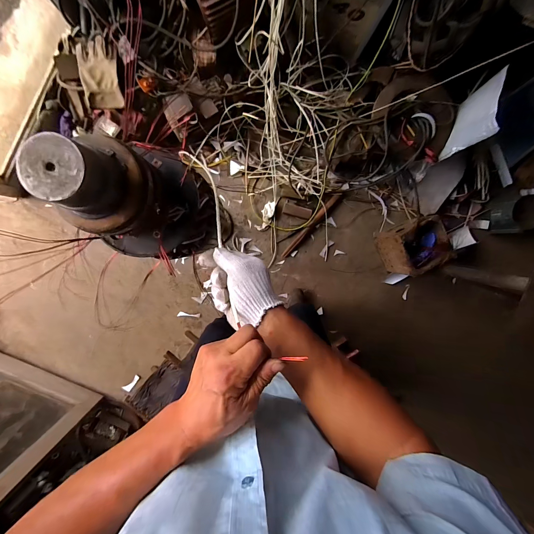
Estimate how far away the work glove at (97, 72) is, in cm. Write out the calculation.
Edge pixels: (96, 35), (109, 110)
Actual span ≈ 26.9 cm
Span in the image = √((109 - 96)² + (110 - 35)²) = 76 px
Focal length ≈ 270 px
Distance = focal length × actual span / span in the image = 270 × 26.9 / 76 = 95.6 cm
